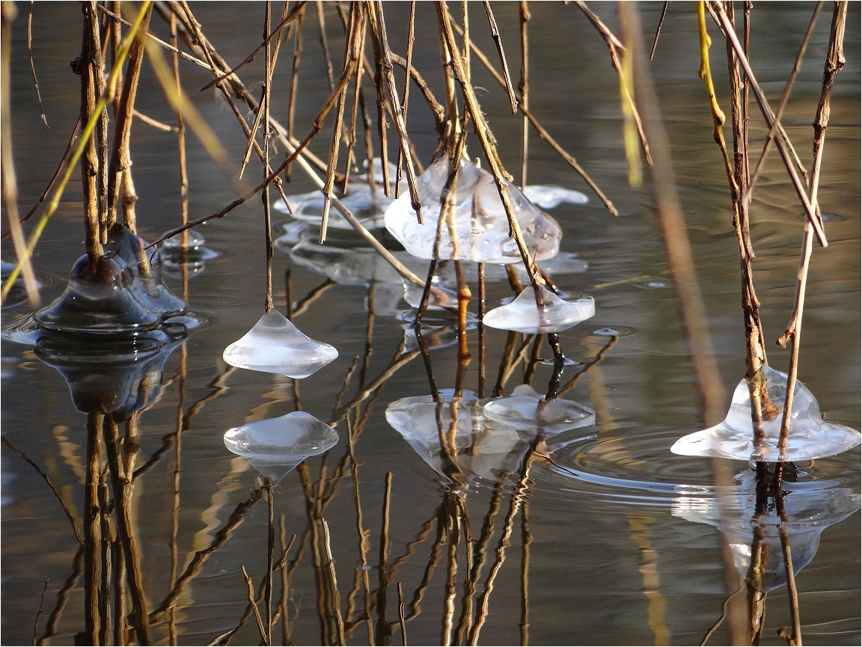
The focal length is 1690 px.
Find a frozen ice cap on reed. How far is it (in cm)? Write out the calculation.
Position in the image: (470, 219)
Edge pixels: (389, 207), (561, 232)
Size in the image = √((561 − 389)² + (232 − 207)²) = 174 px
Real size ≈ 8.4 cm
Depth = focal length × real size / size in the image = 1690 × 8.4 / 174 = 81.6 cm
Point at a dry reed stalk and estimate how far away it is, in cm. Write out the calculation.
Position in the image: (289, 145)
Edge pixels: (176, 10), (416, 284)
Size in the image = √((416 − 176)² + (284 − 10)²) = 364 px
Real size ≈ 17.8 cm
Depth = focal length × real size / size in the image = 1690 × 17.8 / 364 = 82.6 cm
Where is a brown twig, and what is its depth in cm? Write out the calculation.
Position in the image: (548, 135)
Edge pixels: (453, 25), (618, 215)
Size in the image = √((618 − 453)² + (215 − 25)²) = 252 px
Real size ≈ 12.3 cm
Depth = focal length × real size / size in the image = 1690 × 12.3 / 252 = 82.5 cm
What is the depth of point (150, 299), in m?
0.851
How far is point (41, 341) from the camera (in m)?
0.825
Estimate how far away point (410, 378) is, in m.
0.776
